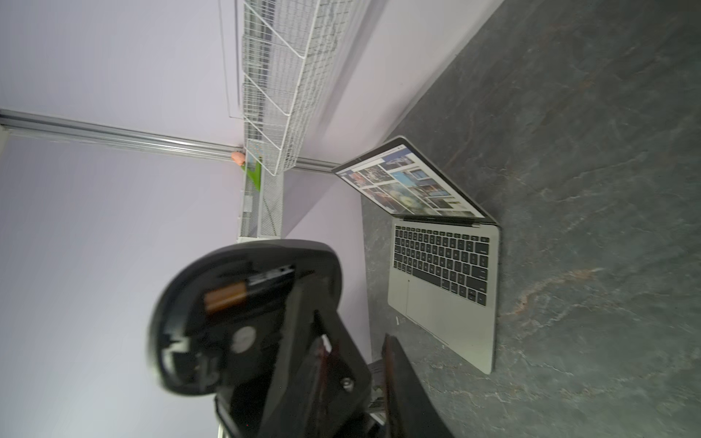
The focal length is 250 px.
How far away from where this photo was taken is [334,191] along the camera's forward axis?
914 millimetres

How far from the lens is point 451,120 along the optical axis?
490mm

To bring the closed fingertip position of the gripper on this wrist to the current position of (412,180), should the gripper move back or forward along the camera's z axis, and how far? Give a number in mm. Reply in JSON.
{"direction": "forward", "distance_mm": 295}

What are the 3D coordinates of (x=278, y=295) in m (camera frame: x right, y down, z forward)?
(-0.035, 0.036, 0.116)

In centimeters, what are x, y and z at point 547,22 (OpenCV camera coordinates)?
(26.7, -24.3, 33.5)

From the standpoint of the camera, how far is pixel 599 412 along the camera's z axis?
259 mm

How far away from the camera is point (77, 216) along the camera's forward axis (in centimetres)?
63.3

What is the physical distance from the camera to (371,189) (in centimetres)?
54.5

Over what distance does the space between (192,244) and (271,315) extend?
0.738m

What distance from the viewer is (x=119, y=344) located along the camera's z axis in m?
0.594

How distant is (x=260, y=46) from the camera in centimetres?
45.4

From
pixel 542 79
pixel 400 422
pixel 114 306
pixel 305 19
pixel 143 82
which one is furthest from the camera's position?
pixel 114 306

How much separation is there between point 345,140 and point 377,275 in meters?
0.408

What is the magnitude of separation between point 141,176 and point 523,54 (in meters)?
0.943

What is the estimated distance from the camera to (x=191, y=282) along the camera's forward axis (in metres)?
0.090

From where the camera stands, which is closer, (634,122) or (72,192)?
(634,122)

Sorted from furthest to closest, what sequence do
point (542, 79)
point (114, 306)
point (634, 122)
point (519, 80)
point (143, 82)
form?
point (114, 306)
point (143, 82)
point (519, 80)
point (542, 79)
point (634, 122)

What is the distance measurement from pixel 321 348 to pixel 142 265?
0.786 metres

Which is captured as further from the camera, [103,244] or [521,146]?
[103,244]

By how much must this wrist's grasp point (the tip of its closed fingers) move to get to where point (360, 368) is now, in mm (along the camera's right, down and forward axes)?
(4, 27, 36)

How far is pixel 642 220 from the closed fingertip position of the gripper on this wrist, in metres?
0.323

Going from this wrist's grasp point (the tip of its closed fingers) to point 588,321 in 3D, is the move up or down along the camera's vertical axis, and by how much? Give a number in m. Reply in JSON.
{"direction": "down", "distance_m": 0.062}

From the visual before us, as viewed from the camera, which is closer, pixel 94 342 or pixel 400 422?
pixel 400 422

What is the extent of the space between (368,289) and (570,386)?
1.722ft

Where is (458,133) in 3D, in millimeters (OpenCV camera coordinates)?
(203, -142, 470)

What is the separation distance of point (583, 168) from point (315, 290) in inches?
13.53

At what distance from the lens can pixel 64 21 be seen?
0.434 m
